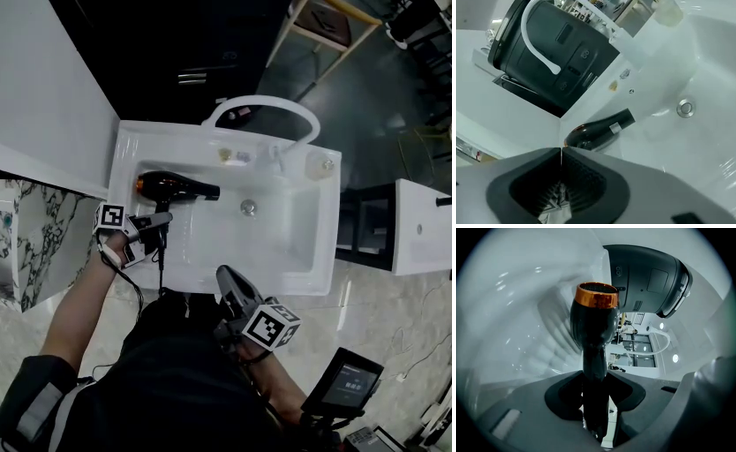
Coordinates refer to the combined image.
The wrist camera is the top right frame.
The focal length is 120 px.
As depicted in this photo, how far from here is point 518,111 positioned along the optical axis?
449 millimetres

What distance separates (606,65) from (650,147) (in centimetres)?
55.3

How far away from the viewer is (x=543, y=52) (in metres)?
0.528

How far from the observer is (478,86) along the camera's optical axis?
34.3 centimetres

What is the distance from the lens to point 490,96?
0.372 meters

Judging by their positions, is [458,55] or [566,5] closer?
[458,55]

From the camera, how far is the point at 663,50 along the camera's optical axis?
299 millimetres

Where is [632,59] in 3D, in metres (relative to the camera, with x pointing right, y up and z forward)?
(0.116, 0.154, 0.338)

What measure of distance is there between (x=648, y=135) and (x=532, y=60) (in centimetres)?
63.2

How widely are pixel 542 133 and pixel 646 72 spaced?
1.528 ft

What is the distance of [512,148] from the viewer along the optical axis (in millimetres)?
392

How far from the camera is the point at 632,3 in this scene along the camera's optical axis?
2.472 feet

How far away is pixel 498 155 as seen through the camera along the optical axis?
43.8 cm

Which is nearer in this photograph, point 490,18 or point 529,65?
point 529,65

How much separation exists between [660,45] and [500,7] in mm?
6515

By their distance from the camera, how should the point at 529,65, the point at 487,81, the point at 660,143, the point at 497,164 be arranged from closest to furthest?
the point at 497,164 < the point at 660,143 < the point at 487,81 < the point at 529,65

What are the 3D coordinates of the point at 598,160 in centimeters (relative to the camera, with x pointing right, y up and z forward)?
(0.3, -3.7, 8.8)

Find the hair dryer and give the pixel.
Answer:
(600, 130)
